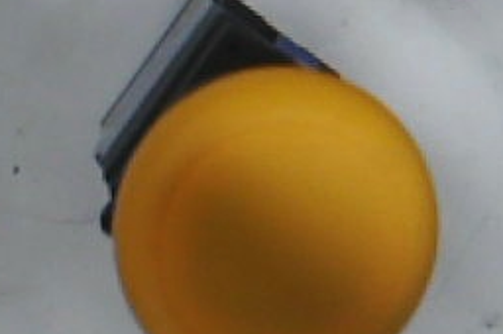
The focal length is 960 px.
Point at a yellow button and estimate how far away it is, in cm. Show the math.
Pixel: (276, 226)
Endpoints: (130, 303), (422, 157)
Span in the image = sqrt((422 - 130)^2 + (303 - 157)^2) = 326 px
True span: about 3.8 cm
Depth = focal length * true span / span in the image = 960 * 3.8 / 326 = 11.2 cm
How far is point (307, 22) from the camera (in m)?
0.185
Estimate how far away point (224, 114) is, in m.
0.109
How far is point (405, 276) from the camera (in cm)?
11.3
